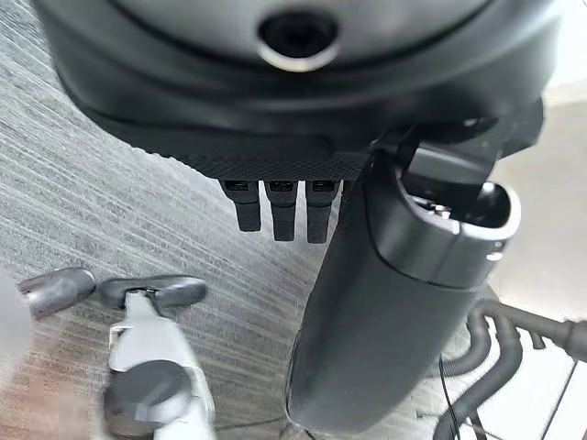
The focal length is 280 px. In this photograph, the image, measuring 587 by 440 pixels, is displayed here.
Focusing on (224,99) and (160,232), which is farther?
(160,232)

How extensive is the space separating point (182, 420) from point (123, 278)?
366mm

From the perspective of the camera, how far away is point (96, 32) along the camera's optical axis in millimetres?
42

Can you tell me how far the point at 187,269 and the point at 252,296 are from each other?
0.181m

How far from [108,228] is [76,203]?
68 mm

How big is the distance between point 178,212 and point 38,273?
26.0cm

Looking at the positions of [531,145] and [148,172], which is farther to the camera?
[148,172]

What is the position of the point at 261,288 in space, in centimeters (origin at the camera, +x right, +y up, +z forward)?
(-11.9, -15.1, 73.4)

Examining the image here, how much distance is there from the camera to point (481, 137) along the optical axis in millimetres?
58

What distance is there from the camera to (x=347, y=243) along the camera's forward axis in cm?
7.0

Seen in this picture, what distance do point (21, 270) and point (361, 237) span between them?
0.675 metres

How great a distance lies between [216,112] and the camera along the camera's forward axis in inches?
2.08

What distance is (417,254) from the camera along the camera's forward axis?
6.1 centimetres

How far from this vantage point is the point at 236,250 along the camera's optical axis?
26.64 inches

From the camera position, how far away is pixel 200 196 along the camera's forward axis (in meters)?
0.616

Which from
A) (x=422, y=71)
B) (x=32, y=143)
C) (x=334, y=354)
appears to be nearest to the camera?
(x=422, y=71)

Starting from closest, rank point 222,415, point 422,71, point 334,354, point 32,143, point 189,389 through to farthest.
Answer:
point 422,71 → point 334,354 → point 189,389 → point 32,143 → point 222,415

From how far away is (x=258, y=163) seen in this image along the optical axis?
85 millimetres

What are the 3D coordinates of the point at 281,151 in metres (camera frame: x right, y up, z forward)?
(-0.006, 0.020, 0.069)

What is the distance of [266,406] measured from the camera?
81.4cm

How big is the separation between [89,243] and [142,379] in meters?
0.357

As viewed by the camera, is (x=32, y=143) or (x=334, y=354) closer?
(x=334, y=354)

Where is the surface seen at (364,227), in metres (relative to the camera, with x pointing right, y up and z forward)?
(0.014, 0.001, 0.066)
